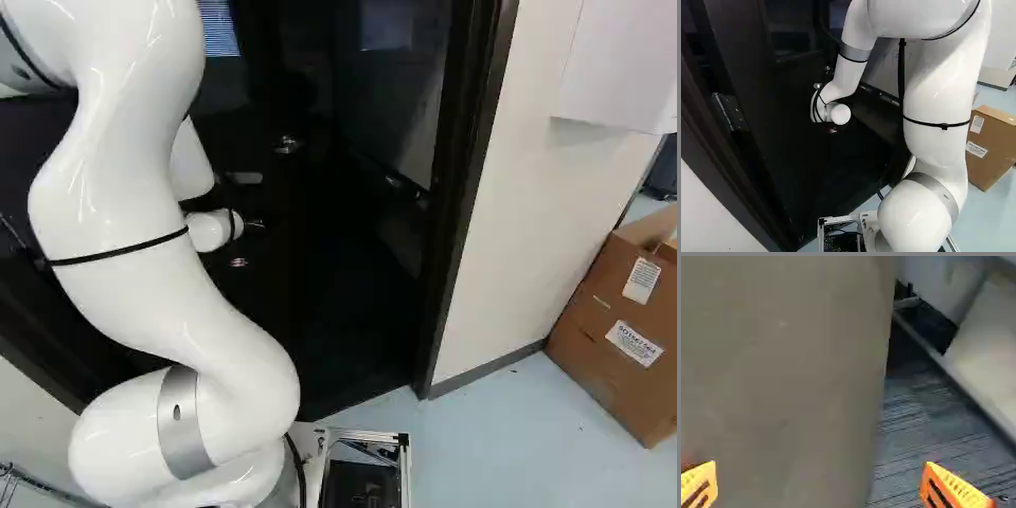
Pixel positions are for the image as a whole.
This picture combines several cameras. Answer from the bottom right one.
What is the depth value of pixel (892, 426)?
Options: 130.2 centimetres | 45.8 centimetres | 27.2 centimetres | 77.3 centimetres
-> 130.2 centimetres
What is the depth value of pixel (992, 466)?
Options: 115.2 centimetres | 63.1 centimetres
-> 115.2 centimetres
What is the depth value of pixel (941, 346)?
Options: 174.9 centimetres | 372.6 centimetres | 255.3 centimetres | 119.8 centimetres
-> 174.9 centimetres
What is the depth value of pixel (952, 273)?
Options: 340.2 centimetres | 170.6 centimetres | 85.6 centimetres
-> 170.6 centimetres
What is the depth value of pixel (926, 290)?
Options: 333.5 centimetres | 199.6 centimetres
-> 199.6 centimetres
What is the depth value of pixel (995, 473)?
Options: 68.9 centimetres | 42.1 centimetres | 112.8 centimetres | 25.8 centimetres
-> 112.8 centimetres
